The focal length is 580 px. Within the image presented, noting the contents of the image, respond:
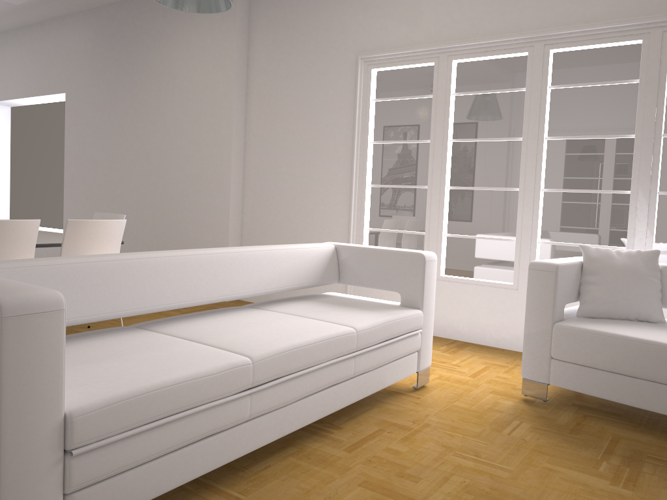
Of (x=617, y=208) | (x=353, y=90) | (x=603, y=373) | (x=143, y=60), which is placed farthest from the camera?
(x=143, y=60)

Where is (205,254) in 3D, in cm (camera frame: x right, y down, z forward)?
(-64, 8, 288)

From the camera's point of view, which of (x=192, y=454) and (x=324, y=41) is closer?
(x=192, y=454)

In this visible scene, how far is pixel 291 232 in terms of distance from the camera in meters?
5.94

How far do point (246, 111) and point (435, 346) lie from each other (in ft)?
10.7

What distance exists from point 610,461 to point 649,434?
1.67 ft

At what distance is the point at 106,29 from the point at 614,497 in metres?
7.43

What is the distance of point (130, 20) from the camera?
7070 mm

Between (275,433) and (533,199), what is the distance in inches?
119

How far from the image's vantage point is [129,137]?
7.14 metres

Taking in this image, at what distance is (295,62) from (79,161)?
366 cm

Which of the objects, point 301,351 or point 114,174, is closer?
point 301,351

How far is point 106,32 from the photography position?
7357 mm

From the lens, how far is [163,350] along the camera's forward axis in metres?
2.24

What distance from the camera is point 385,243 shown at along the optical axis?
536 centimetres

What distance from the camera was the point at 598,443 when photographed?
9.39ft

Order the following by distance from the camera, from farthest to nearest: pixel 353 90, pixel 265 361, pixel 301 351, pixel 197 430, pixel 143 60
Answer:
1. pixel 143 60
2. pixel 353 90
3. pixel 301 351
4. pixel 265 361
5. pixel 197 430

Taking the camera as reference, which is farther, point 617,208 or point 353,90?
point 353,90

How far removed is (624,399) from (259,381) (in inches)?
79.4

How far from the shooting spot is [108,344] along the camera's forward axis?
2290 mm

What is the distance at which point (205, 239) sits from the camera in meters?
6.41

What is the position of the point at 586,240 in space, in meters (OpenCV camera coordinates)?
(1.91, 0.02, 4.37)

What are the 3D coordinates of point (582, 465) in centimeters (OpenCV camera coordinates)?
(112, 102, 260)
